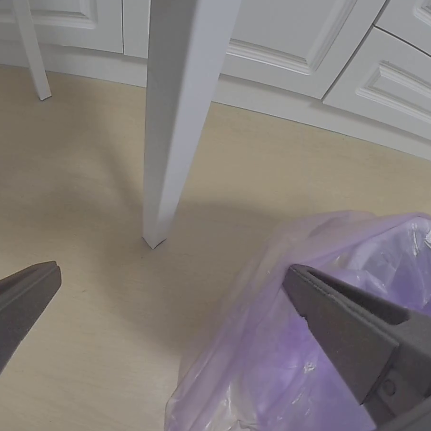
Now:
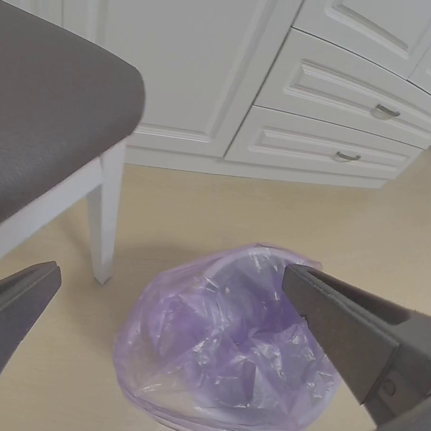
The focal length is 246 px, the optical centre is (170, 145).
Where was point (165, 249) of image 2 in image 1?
[241, 210]
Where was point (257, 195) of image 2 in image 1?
[354, 157]
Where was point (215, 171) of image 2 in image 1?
[307, 119]
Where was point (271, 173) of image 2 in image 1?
[372, 132]
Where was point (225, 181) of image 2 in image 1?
[317, 134]
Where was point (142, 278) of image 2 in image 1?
[207, 246]
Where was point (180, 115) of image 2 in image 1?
[277, 30]
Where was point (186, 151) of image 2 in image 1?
[276, 86]
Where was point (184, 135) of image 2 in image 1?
[277, 60]
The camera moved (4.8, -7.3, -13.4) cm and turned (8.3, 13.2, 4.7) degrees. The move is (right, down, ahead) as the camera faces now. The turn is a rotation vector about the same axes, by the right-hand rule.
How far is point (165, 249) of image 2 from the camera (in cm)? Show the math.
In image 1: (241, 210)
Lens distortion: too large to triangulate
Depth by eye ≈ 52.0 cm
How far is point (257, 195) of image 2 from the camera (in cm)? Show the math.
In image 1: (354, 157)
Lens distortion: too large to triangulate
Depth by eye ≈ 69.0 cm
